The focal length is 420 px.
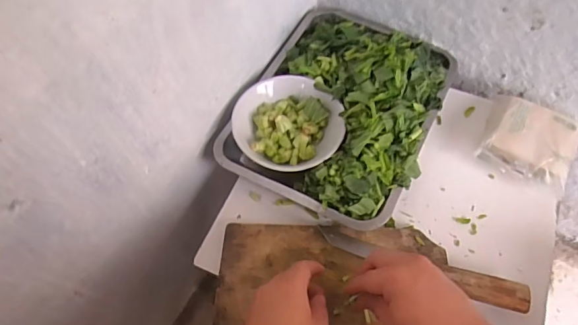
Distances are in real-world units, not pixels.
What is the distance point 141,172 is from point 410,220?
34.9 cm

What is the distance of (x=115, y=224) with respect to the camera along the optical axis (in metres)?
0.486

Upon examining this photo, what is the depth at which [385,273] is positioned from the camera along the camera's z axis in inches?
16.16

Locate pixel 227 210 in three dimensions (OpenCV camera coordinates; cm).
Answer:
(-8.5, 6.6, 57.9)

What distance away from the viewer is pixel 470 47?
63.4cm

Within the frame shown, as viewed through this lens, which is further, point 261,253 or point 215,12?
point 261,253

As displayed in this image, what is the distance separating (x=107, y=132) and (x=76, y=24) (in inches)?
4.55

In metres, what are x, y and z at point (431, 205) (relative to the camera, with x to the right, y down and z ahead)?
(0.194, 0.059, 0.574)

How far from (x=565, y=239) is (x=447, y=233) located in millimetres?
476

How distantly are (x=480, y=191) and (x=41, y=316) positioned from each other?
0.553m

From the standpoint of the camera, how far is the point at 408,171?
53.9cm

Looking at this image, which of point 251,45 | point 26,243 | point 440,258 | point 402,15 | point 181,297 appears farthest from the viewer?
point 181,297

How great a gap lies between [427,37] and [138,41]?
0.462 metres

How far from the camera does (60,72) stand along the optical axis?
0.319m

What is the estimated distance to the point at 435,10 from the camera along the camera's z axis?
61.7cm

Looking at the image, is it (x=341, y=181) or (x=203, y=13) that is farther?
(x=341, y=181)

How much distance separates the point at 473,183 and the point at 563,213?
35.1 centimetres

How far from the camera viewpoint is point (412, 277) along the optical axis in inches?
15.37

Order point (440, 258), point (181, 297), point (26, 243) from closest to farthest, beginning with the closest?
point (26, 243), point (440, 258), point (181, 297)

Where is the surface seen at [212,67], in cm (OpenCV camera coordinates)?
(-9.3, -11.6, 51.2)

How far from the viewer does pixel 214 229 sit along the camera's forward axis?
0.565 m

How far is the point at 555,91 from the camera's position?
61.7 cm

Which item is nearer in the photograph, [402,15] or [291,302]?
[291,302]
